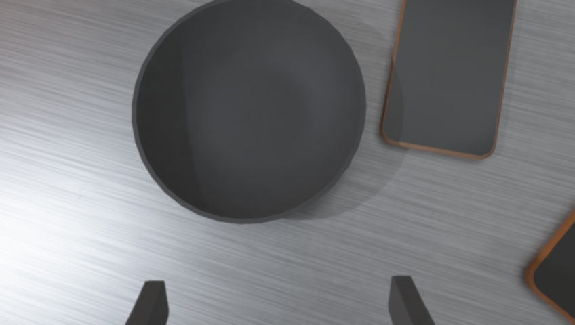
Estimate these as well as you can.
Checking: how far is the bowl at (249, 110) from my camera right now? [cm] 28.3 cm.
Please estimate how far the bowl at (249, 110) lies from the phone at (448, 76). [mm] 129 mm.
